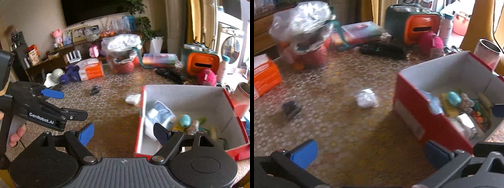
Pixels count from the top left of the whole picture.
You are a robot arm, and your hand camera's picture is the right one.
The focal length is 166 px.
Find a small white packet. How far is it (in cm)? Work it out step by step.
Pixel: (365, 99)
Opposite edges: (356, 101), (376, 96)
Size in pixels = √((376 − 356)² + (101 − 96)²) = 21 px
True size ≈ 5.1 cm
Depth = focal length × true size ÷ size in pixels = 166 × 5.1 ÷ 21 = 40.3 cm
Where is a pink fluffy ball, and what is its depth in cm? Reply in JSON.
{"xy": [431, 43], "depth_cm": 54.0}
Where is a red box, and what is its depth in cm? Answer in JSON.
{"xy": [416, 111], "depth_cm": 30.9}
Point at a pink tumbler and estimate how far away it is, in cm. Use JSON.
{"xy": [487, 53], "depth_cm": 40.3}
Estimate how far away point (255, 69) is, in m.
0.382
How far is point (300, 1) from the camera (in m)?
1.269
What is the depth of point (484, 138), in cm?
31.8
